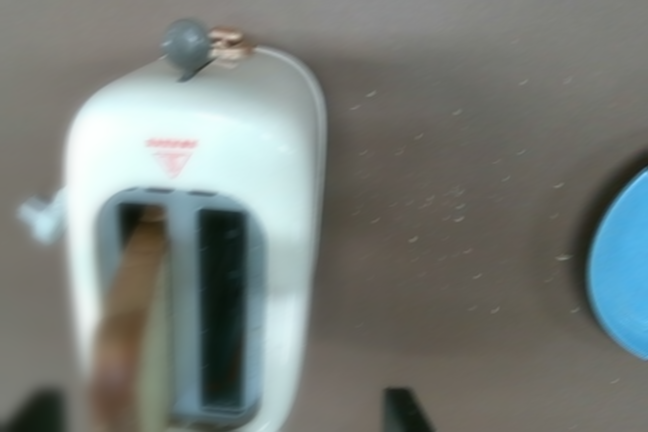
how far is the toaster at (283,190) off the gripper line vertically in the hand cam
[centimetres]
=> up 5.6
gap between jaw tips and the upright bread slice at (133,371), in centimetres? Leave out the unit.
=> 7.2
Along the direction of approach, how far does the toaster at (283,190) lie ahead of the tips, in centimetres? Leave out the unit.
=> 9.7
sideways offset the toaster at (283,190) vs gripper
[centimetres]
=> right 2.1
